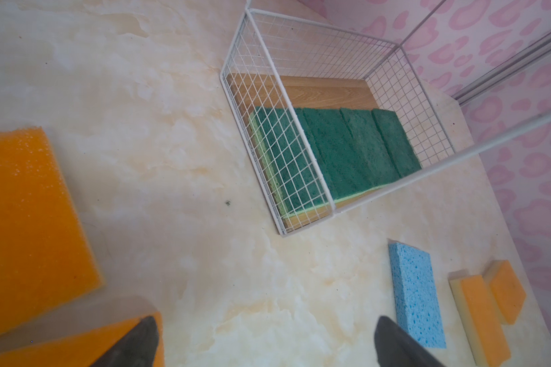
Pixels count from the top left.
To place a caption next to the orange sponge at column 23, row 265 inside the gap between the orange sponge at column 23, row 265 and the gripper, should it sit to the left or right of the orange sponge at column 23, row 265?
right
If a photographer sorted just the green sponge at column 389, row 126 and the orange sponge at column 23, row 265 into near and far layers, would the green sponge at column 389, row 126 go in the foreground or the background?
the background
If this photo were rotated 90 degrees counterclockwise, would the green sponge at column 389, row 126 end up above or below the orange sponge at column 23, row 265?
above
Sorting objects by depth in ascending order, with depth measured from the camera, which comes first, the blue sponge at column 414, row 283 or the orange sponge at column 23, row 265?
the orange sponge
